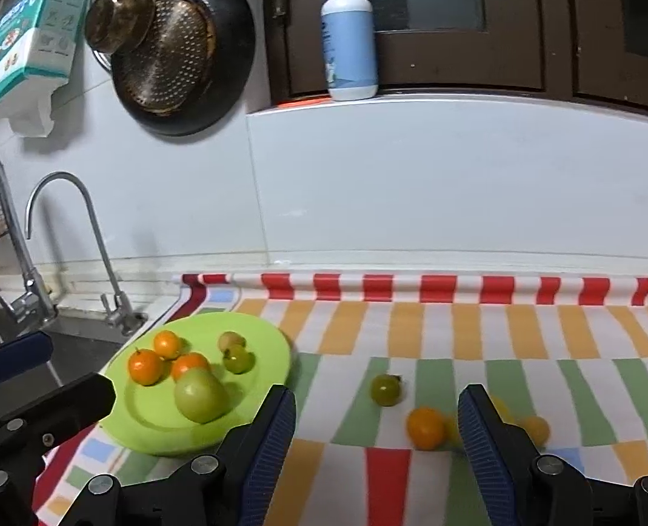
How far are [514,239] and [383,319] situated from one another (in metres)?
0.190

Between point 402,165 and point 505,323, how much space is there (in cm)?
21.9

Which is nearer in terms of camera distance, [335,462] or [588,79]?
[335,462]

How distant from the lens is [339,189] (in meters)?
0.448

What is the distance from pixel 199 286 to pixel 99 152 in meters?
0.286

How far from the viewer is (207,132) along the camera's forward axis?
1.499ft

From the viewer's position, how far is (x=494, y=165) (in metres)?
0.384

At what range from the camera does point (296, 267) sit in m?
0.499

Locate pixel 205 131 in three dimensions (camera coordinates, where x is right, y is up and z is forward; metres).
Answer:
(-0.160, 0.174, 0.456)

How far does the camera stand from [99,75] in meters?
0.454

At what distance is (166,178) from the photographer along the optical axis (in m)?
0.503

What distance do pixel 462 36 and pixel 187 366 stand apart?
490mm

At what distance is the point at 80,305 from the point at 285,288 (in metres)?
0.431

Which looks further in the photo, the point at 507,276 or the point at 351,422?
the point at 507,276

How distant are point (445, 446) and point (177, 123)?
46.5cm

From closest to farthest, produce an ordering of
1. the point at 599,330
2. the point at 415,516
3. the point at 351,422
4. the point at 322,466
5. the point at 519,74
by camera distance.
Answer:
the point at 415,516 → the point at 322,466 → the point at 351,422 → the point at 599,330 → the point at 519,74

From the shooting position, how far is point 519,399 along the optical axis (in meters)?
0.283

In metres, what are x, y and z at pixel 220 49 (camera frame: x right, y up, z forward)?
(-0.125, 0.244, 0.367)

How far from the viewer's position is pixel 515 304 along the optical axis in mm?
419

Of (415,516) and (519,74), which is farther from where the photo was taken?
(519,74)

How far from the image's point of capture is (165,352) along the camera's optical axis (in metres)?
0.389

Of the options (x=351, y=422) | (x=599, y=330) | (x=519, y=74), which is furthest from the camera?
(x=519, y=74)

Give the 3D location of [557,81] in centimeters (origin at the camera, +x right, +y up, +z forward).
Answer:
(28.8, 24.4, 37.0)
